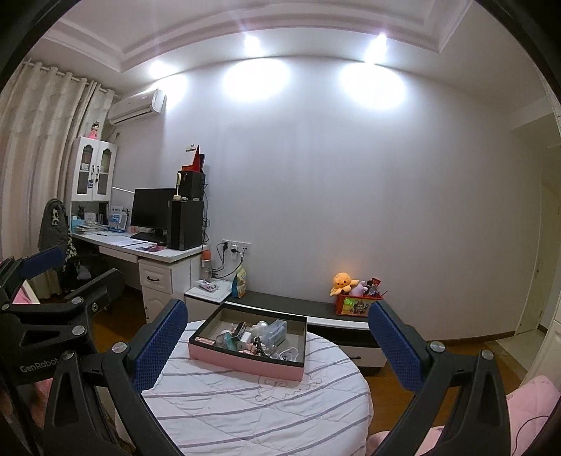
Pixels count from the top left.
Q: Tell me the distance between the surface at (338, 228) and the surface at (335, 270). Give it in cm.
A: about 31.8cm
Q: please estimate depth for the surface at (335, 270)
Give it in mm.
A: about 1559mm
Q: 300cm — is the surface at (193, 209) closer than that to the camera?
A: yes
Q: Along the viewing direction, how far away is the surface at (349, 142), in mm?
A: about 1444mm
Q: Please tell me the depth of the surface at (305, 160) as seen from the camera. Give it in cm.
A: about 151.5cm
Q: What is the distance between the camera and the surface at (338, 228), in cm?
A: about 152.2cm
